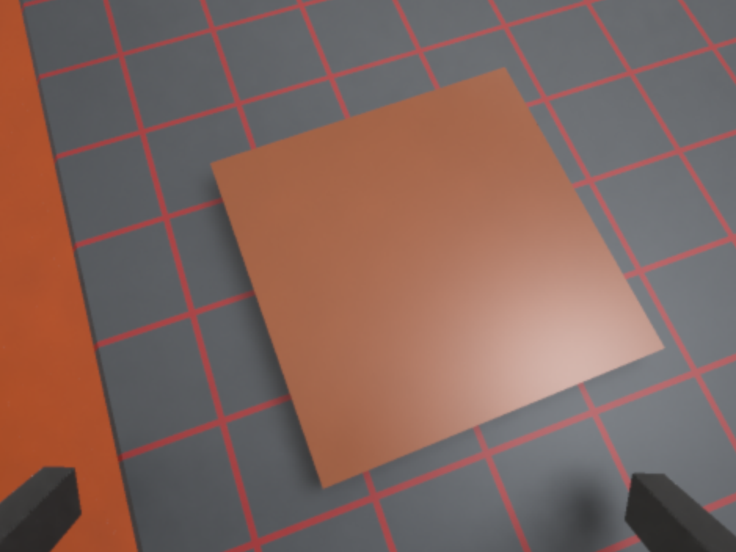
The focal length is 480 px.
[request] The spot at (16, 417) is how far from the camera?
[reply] Estimated at 98.2 cm.
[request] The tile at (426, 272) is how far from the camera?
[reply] Estimated at 11.3 cm.
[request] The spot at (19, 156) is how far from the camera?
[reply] Estimated at 118.8 cm.
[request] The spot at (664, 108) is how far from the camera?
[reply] Estimated at 14.0 cm.
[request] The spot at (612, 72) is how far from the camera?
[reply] Estimated at 14.3 cm.
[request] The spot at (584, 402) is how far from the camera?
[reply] Estimated at 11.2 cm.
